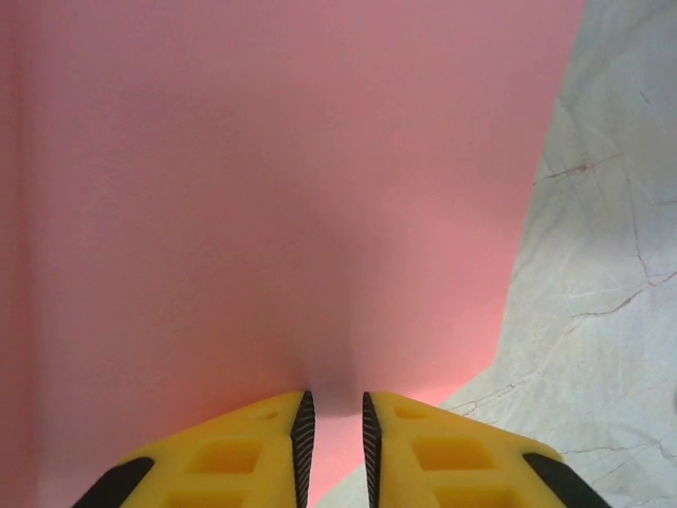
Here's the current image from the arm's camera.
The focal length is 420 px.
Measured from the camera, the spot at x=196, y=131 is 6.6 centimeters away.
The camera sees the spot at x=550, y=52 at a depth of 8.7 centimeters.
The depth of the spot at x=26, y=116 is 5.7 centimeters.
Comparing how far the spot at x=102, y=431 and the spot at x=583, y=320 are from the camera, the nearer is the spot at x=102, y=431.
From the look of it, the spot at x=479, y=133 is 8.6 centimeters from the camera.
The actual distance between the spot at x=479, y=133 and the spot at x=550, y=52 is close to 2.3 centimeters.
